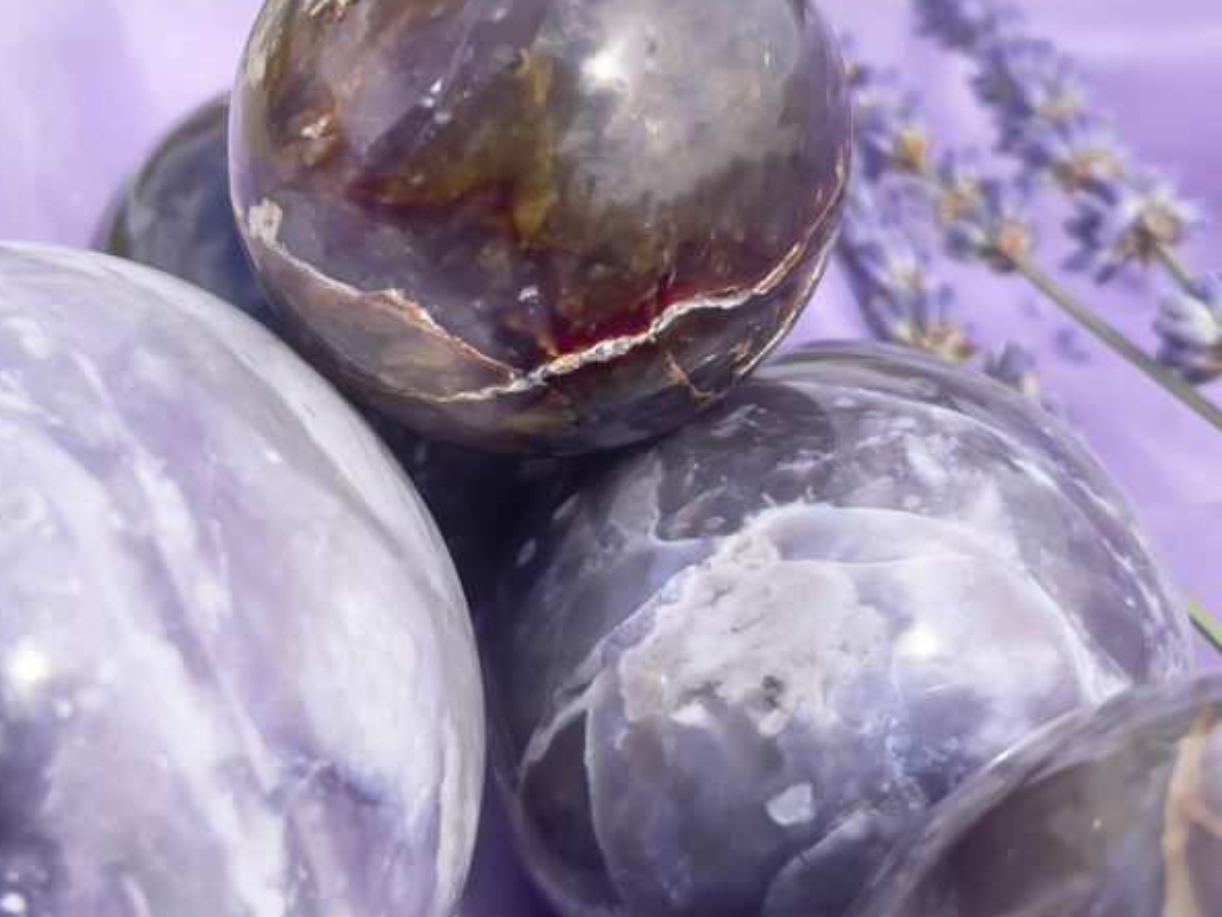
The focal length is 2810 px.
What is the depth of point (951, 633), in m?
0.232
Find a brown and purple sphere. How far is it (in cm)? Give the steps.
Location: (540, 145)
Edges: (238, 120), (843, 176)
Span in pixels = √((843 − 238)² + (176 − 120)²) = 608 px
Real span ≈ 5.0 cm
Depth = focal length × real span / span in pixels = 2810 × 5.0 / 608 = 23.1 cm
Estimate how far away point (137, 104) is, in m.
0.329
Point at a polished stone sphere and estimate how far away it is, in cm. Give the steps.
Location: (796, 656)
Edges: (542, 891), (1062, 427)
Span in pixels = √((1062 − 542)² + (891 − 427)²) = 697 px
Real span ≈ 5.9 cm
Depth = focal length × real span / span in pixels = 2810 × 5.9 / 697 = 23.8 cm
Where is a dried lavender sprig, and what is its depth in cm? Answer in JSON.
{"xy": [1054, 126], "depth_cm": 32.3}
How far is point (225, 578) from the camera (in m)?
0.216
